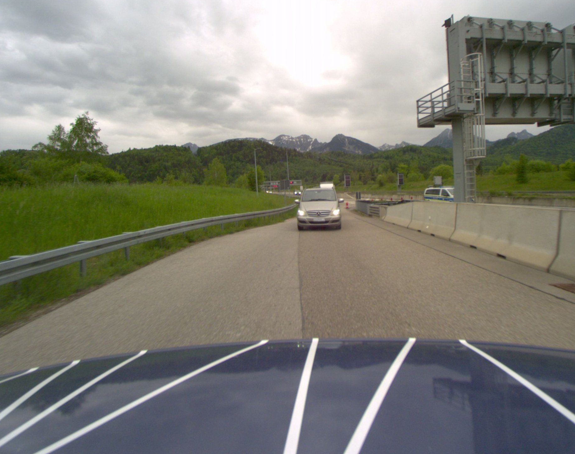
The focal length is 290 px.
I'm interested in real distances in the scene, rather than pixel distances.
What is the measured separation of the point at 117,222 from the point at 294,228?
716 centimetres

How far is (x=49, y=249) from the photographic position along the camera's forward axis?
7.89m

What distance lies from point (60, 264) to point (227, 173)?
6675 centimetres

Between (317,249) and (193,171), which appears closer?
(317,249)

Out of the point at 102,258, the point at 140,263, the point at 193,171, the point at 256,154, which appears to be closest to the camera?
the point at 102,258

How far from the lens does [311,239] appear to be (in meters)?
10.4

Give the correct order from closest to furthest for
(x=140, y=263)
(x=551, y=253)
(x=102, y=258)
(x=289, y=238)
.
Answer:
(x=551, y=253) → (x=102, y=258) → (x=140, y=263) → (x=289, y=238)

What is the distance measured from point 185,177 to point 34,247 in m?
40.0

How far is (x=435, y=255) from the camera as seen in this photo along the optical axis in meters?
7.16

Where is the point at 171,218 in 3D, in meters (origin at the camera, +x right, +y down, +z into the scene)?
(-5.16, -0.45, 13.66)

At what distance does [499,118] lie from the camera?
12419mm

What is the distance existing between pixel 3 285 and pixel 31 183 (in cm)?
1501

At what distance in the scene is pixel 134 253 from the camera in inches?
345

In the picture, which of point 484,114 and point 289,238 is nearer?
point 289,238

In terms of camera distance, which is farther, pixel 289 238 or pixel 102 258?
pixel 289 238

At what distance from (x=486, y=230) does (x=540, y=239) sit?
5.40 feet

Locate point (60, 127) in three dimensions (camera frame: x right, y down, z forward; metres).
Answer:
(-29.54, -13.25, 39.91)

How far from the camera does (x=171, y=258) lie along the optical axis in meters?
8.26

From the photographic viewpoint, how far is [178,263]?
25.1 feet

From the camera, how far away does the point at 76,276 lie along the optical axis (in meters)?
6.44

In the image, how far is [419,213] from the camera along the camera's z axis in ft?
35.4

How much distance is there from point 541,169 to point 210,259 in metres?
77.5

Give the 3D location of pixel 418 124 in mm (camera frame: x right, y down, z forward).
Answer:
(6466, -5003, 12932)
